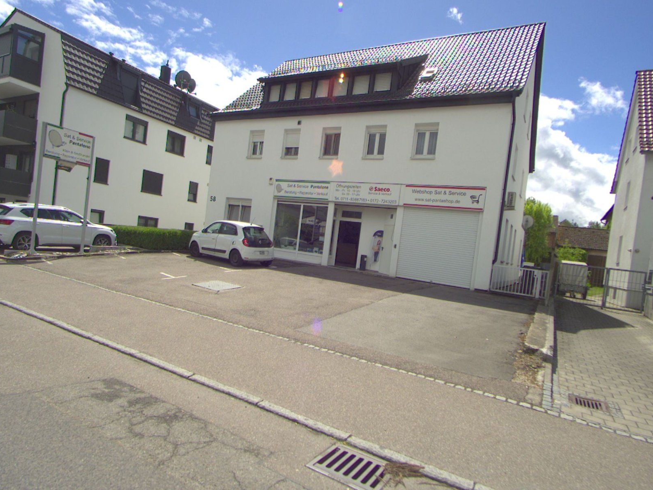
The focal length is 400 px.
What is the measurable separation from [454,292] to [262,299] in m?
7.26

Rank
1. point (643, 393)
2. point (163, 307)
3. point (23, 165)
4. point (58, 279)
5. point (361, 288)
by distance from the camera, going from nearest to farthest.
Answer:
point (643, 393) < point (163, 307) < point (58, 279) < point (361, 288) < point (23, 165)

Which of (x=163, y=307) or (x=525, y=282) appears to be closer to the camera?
(x=163, y=307)

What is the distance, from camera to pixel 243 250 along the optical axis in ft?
45.7

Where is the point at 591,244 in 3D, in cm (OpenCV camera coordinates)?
(2617, 0, 4091)

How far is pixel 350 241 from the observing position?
25950mm

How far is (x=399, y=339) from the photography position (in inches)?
271

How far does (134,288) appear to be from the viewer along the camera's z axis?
9.27 m

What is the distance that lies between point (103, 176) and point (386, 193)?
16.2 meters

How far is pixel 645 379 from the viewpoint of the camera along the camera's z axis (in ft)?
21.0

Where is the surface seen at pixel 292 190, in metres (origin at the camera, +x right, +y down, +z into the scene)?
(-1.62, -2.43, 18.73)

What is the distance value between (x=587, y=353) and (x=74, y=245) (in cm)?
1577

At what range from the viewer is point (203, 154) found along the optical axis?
28.5 metres

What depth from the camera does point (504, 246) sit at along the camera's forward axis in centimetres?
1785

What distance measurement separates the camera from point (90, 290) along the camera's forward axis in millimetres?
8564

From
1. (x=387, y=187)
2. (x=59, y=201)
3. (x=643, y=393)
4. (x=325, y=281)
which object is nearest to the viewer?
(x=643, y=393)

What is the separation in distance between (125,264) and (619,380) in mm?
12734

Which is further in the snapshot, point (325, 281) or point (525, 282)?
point (525, 282)

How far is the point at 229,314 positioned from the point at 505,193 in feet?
37.9

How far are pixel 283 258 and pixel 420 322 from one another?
37.9 ft

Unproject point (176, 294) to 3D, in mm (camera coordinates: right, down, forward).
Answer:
(-3417, 1076, 8995)

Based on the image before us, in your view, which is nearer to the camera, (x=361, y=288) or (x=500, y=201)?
(x=361, y=288)

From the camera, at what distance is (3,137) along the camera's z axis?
795 inches
